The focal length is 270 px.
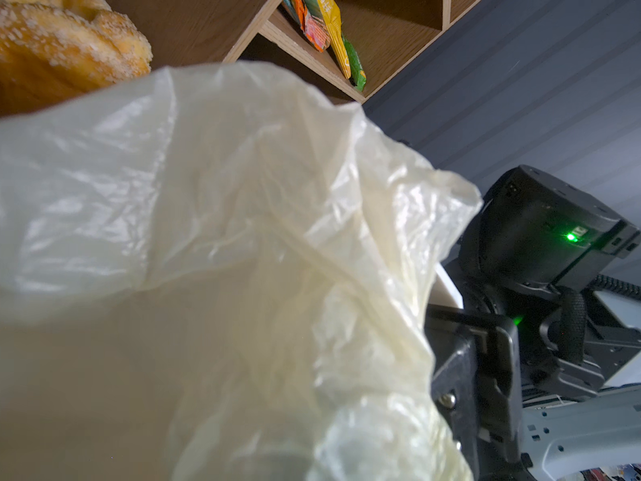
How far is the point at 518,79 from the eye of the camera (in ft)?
1.531

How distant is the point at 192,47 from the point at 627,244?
33.0 centimetres

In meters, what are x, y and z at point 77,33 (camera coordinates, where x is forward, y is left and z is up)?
(0.157, 0.141, 0.112)

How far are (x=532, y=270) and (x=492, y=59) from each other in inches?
18.41

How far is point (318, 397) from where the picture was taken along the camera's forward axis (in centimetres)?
6.8

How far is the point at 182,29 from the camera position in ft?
0.728

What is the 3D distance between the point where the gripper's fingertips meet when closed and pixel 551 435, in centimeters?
37.7

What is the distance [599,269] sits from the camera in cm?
16.9

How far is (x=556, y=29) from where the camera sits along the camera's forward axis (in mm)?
433

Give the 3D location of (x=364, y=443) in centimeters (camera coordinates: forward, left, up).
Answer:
(6.5, -1.1, -4.6)

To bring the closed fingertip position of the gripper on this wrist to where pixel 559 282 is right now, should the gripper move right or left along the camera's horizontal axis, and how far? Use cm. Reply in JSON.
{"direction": "right", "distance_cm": 15.5}

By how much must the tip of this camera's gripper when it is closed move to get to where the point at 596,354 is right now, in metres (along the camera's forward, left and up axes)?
(0.094, -0.194, -0.024)

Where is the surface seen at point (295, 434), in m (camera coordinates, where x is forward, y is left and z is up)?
(0.065, 0.006, -0.044)

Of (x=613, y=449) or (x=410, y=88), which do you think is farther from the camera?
(x=410, y=88)

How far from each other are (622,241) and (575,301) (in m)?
0.041

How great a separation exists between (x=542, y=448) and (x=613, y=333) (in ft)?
0.672

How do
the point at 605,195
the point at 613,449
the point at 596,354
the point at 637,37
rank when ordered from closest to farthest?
the point at 596,354, the point at 613,449, the point at 637,37, the point at 605,195

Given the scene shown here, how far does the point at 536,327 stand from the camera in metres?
0.182

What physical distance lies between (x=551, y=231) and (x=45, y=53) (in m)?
0.298

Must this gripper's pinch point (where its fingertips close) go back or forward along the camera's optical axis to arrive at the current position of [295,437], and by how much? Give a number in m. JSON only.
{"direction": "back", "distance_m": 0.029}

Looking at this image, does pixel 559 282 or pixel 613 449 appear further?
pixel 613 449

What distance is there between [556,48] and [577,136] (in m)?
0.142

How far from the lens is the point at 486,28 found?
0.459 meters

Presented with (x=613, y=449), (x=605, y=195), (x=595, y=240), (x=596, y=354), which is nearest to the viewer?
(x=595, y=240)

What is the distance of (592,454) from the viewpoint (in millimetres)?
285

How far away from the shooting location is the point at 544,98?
46.4cm

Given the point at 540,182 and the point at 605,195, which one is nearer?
the point at 540,182
